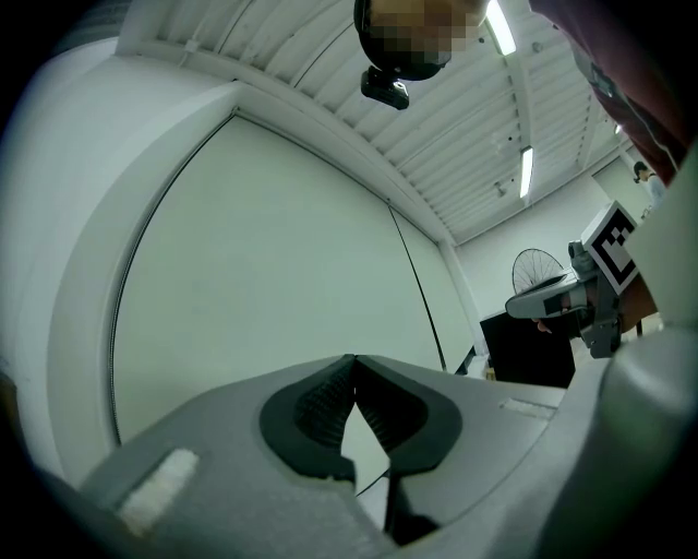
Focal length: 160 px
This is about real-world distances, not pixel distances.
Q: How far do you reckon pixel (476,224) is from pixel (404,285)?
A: 366.5 centimeters
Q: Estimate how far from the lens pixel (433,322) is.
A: 137.5 centimeters
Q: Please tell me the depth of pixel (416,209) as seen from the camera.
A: 212.5 centimeters
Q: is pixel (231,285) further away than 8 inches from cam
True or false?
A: true
